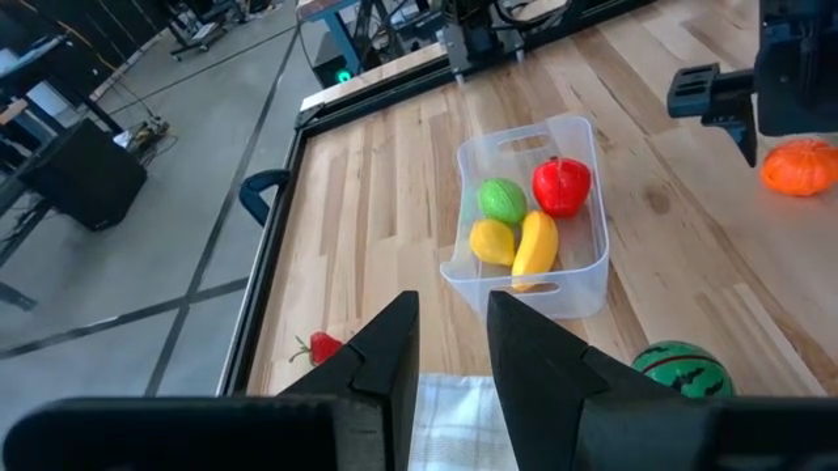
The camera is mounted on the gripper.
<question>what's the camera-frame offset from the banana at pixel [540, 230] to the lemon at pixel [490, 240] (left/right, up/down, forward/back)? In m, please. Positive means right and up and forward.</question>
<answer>-0.045, -0.009, +0.011</answer>
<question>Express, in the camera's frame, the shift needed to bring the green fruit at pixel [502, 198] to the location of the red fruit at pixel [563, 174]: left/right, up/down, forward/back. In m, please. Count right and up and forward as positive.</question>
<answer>+0.051, +0.019, -0.036</answer>
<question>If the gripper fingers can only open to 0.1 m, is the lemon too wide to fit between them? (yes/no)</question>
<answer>No.</answer>
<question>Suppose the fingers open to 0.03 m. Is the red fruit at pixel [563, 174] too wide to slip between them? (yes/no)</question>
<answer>Yes.</answer>
